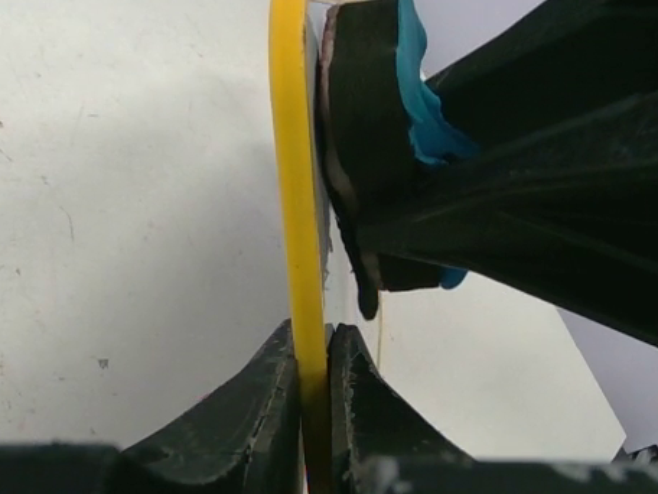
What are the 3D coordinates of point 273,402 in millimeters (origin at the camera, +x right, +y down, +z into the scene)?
(-8, 24, 96)

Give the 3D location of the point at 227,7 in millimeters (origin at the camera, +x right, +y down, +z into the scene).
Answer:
(-82, -193, 510)

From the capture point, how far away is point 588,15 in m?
0.119

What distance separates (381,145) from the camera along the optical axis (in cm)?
11.7

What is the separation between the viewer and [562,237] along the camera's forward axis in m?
0.124

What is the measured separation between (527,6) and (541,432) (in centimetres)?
50.4

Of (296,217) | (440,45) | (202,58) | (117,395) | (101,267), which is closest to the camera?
(296,217)

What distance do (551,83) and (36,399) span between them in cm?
21.4

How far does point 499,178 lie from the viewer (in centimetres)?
11.6

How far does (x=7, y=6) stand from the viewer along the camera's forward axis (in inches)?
13.22

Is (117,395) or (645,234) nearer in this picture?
(645,234)

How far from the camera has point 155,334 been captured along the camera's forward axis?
0.971ft

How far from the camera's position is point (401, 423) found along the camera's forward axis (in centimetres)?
8.6

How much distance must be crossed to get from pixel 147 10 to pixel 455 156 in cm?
35.4

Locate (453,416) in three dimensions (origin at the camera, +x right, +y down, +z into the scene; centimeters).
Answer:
(9.0, 12.2, 44.4)

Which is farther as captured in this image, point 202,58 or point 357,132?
point 202,58

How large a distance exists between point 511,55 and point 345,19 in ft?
0.116

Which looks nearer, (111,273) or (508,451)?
(111,273)

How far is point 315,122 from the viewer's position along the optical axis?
117 mm

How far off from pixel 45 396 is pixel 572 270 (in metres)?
0.203

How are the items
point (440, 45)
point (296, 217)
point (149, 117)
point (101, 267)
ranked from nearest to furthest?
point (296, 217) < point (101, 267) < point (149, 117) < point (440, 45)

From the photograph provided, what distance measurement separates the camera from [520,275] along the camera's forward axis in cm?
13.9

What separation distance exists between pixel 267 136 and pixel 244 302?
5.97 inches
